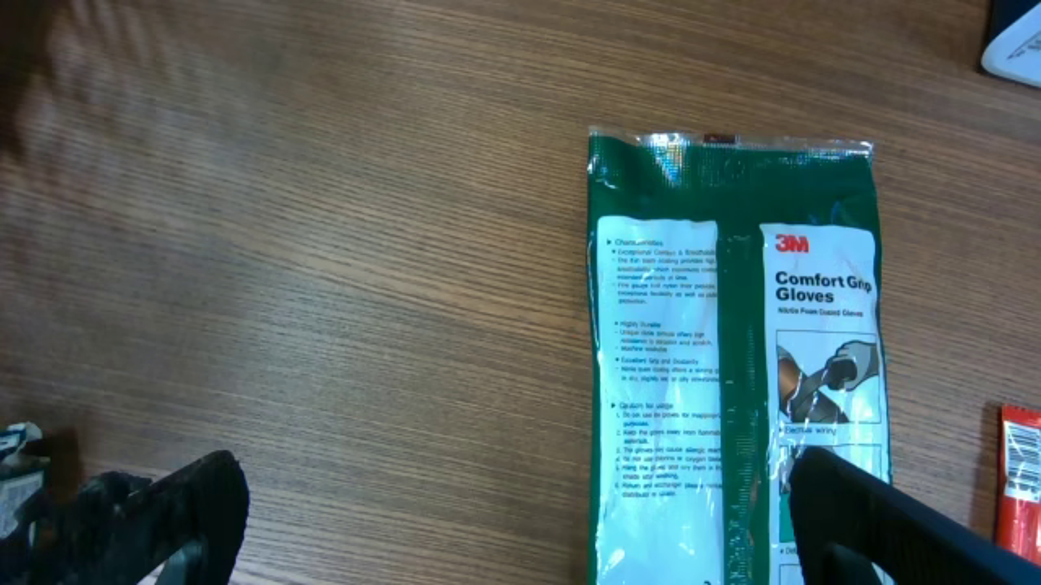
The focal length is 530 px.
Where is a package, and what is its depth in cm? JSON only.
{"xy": [736, 249], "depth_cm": 23.0}
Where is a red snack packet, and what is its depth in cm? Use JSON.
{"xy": [1017, 498], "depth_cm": 23.0}
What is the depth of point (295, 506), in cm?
22.0
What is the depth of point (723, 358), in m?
0.221
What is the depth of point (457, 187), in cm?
24.0
